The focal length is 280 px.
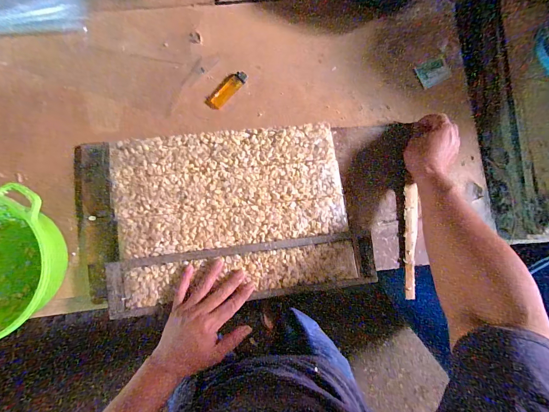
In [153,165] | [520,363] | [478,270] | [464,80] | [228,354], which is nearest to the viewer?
[520,363]

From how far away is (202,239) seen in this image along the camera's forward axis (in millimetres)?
440

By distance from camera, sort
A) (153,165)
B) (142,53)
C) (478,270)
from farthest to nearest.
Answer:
(142,53)
(153,165)
(478,270)

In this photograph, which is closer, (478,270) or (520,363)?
(520,363)

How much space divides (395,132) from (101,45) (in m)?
0.541

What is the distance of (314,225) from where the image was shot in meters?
0.454

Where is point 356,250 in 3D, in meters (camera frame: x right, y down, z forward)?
(0.135, 0.073, 0.454)

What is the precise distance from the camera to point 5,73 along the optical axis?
484 millimetres

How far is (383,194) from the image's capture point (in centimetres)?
50.3

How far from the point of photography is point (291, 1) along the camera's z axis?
1.779ft

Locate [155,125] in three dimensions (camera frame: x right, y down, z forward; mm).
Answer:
(-214, -144, 495)

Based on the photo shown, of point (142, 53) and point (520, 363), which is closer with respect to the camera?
point (520, 363)

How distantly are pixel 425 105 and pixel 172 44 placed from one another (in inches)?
19.23

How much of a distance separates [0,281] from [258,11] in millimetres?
653

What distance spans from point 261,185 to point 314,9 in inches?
14.58

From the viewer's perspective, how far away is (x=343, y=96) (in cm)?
52.4

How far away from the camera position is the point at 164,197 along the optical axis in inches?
17.45

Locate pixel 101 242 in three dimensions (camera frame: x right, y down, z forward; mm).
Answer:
(-291, 62, 463)

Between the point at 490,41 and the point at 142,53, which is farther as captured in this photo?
the point at 490,41

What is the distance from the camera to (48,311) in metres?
0.455

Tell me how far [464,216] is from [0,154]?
0.740 metres

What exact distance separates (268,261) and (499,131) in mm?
530

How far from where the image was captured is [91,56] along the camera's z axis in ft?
1.573
